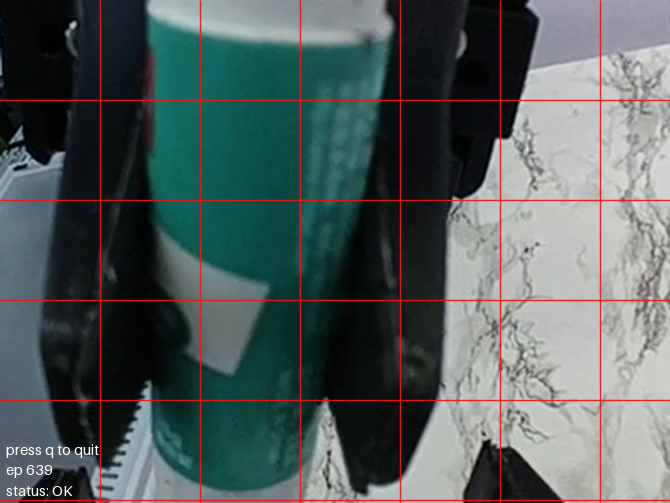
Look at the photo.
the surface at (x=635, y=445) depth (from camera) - 14.8 in.
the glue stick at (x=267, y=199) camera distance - 1.9 in.
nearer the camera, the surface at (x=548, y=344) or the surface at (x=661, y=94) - The surface at (x=548, y=344).
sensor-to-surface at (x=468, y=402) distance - 17.4 in.
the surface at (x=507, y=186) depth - 22.3 in.
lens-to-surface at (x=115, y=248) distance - 1.9 in.
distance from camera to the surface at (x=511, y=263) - 20.0 in.
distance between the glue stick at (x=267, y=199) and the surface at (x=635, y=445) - 16.0 in.
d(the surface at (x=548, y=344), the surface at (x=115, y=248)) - 17.4 in.
